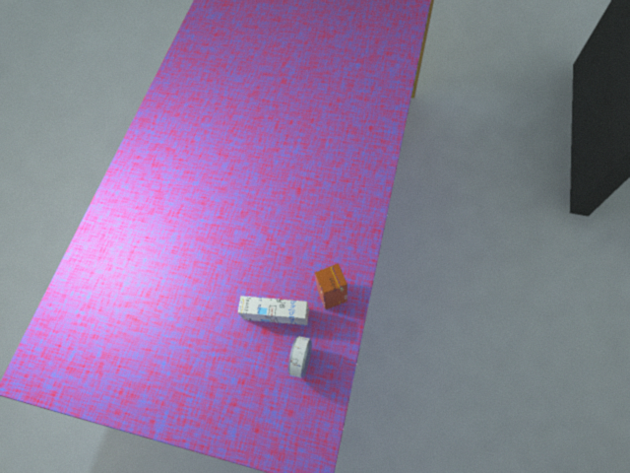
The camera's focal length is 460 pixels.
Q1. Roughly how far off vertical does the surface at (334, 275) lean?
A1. 90°

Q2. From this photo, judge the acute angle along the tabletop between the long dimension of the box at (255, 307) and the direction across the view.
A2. 6°

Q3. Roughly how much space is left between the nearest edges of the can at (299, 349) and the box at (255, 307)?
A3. 38 mm

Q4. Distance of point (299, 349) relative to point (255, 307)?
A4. 146 mm

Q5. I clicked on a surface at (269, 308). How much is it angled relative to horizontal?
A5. 0°

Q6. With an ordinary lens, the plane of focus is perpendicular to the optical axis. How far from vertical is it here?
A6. 65°

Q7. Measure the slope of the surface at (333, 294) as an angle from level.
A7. 89°

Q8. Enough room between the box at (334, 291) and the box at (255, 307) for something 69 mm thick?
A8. No

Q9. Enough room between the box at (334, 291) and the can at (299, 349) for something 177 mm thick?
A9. No

